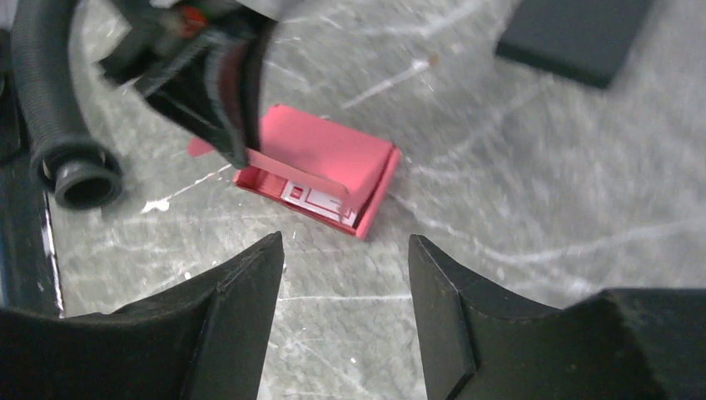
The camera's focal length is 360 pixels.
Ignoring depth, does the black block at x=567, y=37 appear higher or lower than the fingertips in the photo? Higher.
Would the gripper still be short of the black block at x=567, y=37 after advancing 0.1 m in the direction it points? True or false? True.
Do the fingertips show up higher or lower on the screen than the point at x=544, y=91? Lower.
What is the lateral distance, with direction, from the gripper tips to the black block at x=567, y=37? 17.8 cm to the right.
